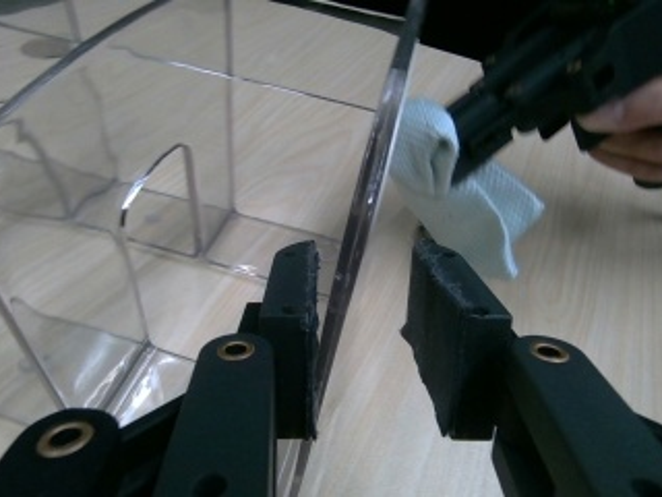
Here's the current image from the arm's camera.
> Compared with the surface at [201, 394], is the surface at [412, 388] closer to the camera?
no
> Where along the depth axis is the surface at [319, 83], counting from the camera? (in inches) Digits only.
15.5
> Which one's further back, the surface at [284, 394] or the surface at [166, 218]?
surface at [166, 218]
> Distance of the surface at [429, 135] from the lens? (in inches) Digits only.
6.9
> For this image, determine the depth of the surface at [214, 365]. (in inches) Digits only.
2.6
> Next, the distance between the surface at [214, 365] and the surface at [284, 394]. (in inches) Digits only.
0.6
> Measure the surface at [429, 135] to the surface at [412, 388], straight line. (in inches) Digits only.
4.3
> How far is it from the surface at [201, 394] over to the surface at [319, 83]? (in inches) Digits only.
14.6
